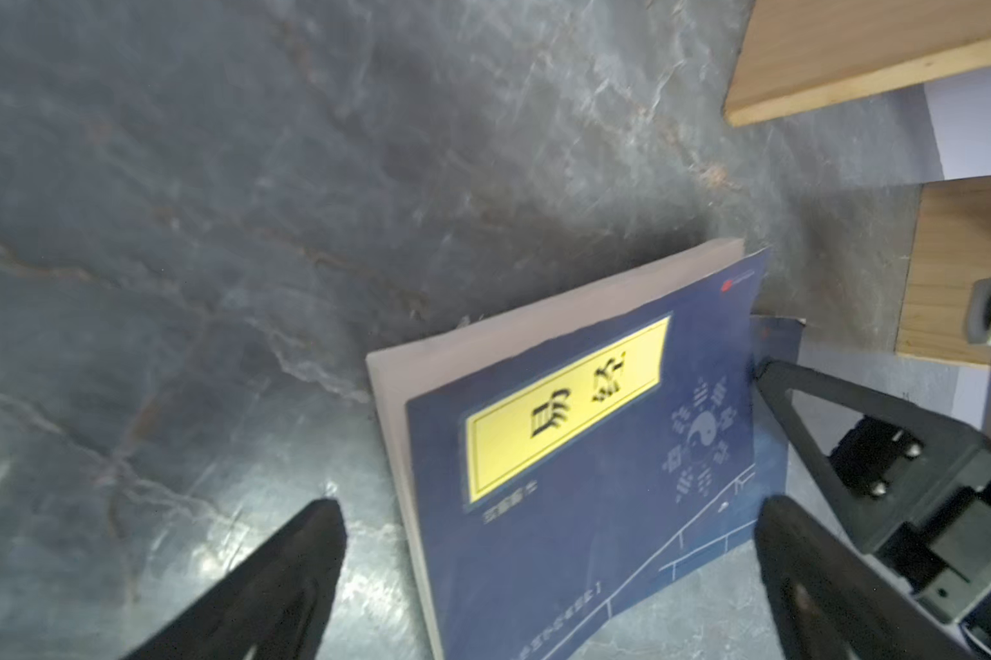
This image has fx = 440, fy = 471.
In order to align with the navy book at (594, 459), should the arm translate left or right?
I'd say right.
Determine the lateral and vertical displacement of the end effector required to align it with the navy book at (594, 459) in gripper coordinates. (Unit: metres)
Move the gripper 0.02 m right and 0.04 m down.
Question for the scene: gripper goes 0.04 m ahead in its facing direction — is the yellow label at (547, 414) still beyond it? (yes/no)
Yes.
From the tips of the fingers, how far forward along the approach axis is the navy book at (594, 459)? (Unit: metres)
The navy book at (594, 459) is 0.06 m ahead.
